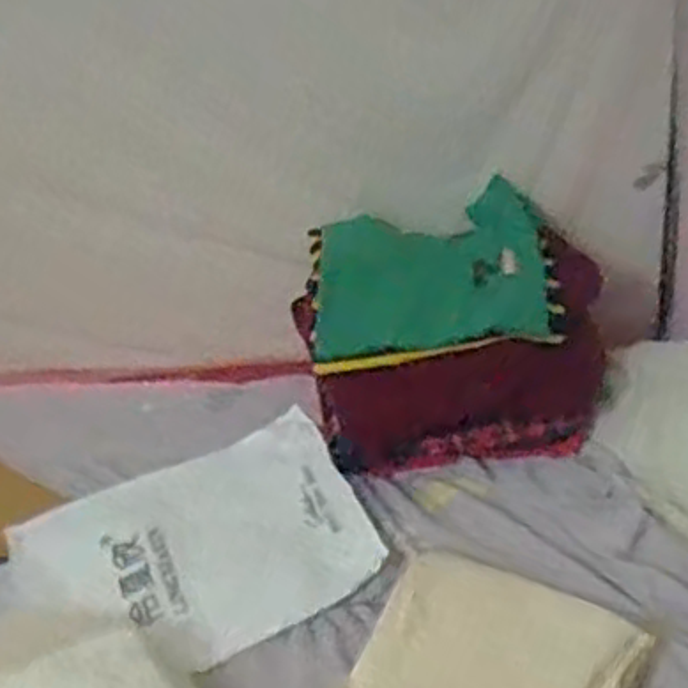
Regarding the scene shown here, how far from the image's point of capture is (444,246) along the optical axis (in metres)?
1.31

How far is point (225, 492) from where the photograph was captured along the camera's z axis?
1206 millimetres

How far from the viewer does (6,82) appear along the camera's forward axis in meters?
1.42

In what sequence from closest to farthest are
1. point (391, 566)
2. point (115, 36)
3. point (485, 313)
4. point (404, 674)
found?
point (404, 674) < point (391, 566) < point (485, 313) < point (115, 36)

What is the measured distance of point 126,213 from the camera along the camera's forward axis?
149.2 cm

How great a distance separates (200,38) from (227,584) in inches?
26.28

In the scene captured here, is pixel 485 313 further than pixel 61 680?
Yes

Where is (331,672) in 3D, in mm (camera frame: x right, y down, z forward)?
(-12, 322, 987)

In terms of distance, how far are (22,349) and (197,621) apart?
728 mm

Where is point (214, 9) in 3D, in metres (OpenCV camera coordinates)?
(-0.151, -0.399, 1.284)

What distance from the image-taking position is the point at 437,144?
1360mm

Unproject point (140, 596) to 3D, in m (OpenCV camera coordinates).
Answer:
(-0.219, 0.275, 1.121)

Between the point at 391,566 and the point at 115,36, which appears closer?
the point at 391,566

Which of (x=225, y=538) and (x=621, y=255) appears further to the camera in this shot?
(x=621, y=255)

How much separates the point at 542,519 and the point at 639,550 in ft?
0.36

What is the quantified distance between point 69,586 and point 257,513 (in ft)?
0.70

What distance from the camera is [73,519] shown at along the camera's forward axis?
3.939 ft

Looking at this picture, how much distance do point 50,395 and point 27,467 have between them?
136mm

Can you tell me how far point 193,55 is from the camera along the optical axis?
1.33m

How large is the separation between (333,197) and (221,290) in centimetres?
23.8

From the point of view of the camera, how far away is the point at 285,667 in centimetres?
100.9

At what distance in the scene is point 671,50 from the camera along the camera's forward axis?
1222 millimetres

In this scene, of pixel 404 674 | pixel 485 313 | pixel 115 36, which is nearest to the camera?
pixel 404 674
